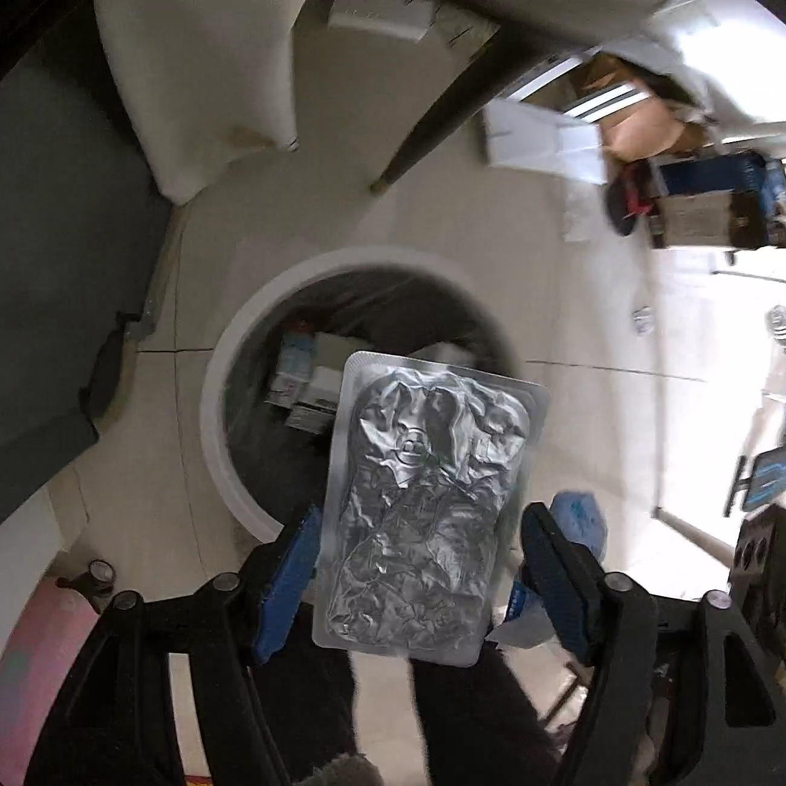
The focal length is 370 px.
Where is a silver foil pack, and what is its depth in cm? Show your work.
Position in the image: (425, 520)
Edge pixels: (325, 496), (518, 526)
Apparent span = √((518 - 325)² + (526 - 496)²) = 195 px
True span ≈ 6.2 cm
Depth = focal length × true span / apparent span = 370 × 6.2 / 195 = 11.8 cm
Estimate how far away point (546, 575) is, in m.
0.09
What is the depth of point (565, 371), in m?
0.62
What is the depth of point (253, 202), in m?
0.38
